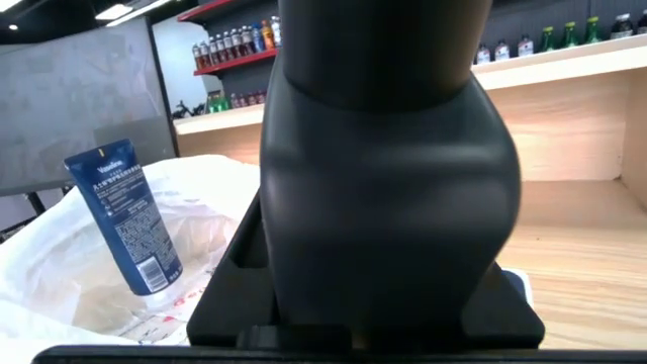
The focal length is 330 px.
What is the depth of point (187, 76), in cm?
317.4
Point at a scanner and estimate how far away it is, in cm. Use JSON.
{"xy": [358, 278], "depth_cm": 5.6}
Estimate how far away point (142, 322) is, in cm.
36.3
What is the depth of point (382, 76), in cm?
4.6
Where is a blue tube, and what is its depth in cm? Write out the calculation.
Pixel: (106, 172)
Edge pixels: (95, 149), (164, 287)
Apparent size = sqrt((164 - 95)^2 + (287 - 149)^2) = 154 px
Physical size: about 16.4 cm
Depth = focal length * physical size / apparent size = 330 * 16.4 / 154 = 35.1 cm
